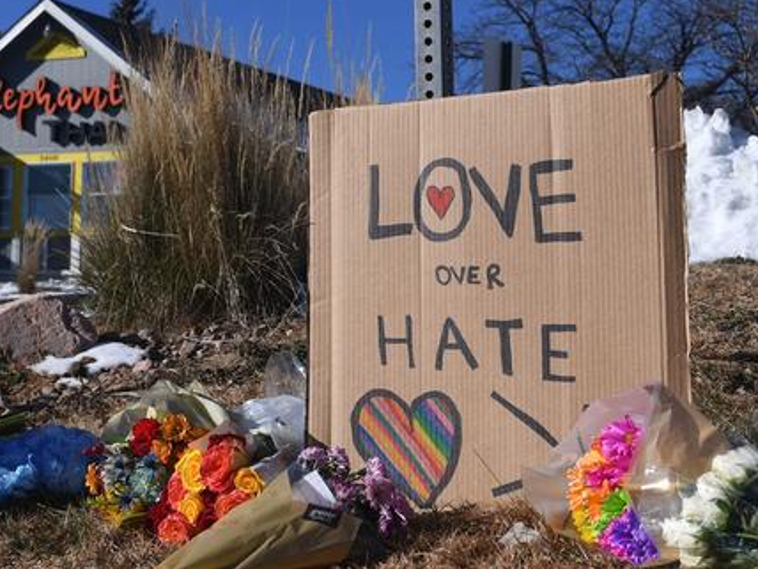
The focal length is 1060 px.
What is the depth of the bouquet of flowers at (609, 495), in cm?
245.5
